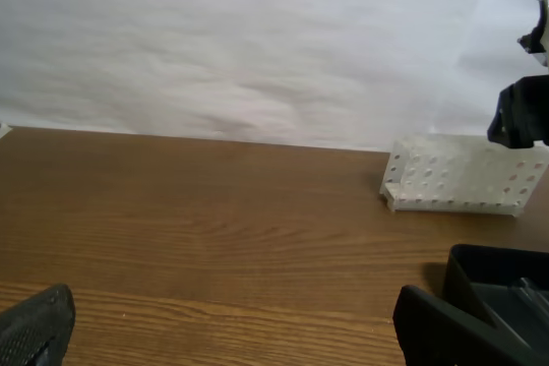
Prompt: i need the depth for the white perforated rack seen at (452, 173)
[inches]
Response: 16.7 inches

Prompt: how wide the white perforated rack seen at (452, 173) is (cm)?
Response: 10.0 centimetres

